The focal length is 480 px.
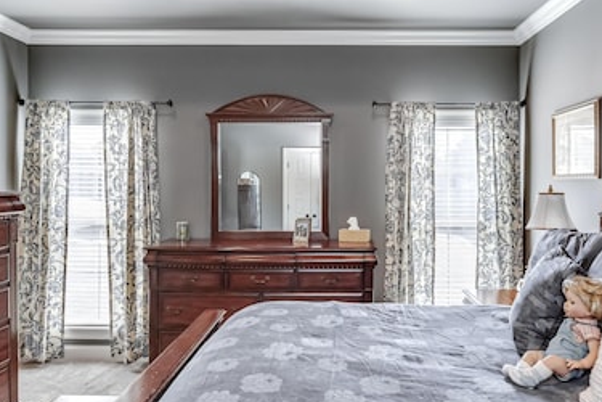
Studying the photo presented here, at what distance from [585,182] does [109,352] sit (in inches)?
152

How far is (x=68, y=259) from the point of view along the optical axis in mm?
4161

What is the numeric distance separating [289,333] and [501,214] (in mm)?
2652

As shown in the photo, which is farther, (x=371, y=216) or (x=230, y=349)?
(x=371, y=216)

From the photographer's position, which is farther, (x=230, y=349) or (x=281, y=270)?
(x=281, y=270)

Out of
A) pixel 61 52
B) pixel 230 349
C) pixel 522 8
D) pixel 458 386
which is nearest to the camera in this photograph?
pixel 458 386

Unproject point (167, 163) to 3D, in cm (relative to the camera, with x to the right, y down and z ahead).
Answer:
(-114, -33, 414)

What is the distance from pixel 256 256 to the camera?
3634mm

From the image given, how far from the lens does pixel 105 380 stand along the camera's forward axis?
3701 millimetres

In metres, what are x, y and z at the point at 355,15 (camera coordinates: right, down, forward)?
(0.41, -1.39, 3.58)

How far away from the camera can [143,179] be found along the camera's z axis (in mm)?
4029

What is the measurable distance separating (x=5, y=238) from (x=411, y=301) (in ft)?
9.70

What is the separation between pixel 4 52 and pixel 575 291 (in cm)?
424

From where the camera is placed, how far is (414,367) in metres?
1.62

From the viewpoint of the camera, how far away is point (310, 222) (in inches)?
160

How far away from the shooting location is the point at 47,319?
13.3ft

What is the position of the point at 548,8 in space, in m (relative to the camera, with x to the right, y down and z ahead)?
(1.74, -1.35, 3.32)

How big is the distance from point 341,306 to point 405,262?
1.76 meters

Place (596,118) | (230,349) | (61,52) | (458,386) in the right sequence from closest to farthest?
(458,386), (230,349), (596,118), (61,52)

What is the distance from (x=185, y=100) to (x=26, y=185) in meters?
1.49

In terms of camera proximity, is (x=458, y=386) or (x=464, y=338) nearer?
(x=458, y=386)

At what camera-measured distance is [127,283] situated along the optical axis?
13.2ft

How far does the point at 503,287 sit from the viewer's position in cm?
397
